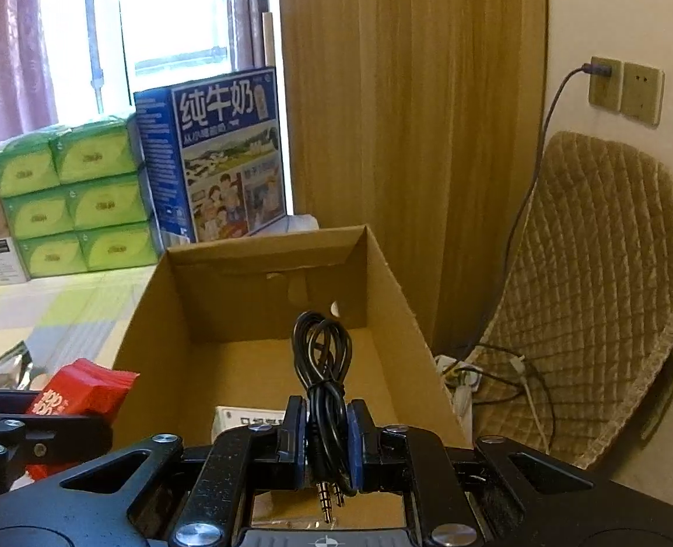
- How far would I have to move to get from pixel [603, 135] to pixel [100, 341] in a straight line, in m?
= 0.824
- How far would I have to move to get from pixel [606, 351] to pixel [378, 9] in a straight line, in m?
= 0.651
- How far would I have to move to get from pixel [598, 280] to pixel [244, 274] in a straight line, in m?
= 0.514
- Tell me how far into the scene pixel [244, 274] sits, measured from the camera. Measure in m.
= 0.448
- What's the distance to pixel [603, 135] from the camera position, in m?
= 0.612
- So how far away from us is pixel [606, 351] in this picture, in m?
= 0.551
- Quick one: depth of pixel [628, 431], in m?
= 0.573
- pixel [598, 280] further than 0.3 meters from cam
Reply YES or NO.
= YES
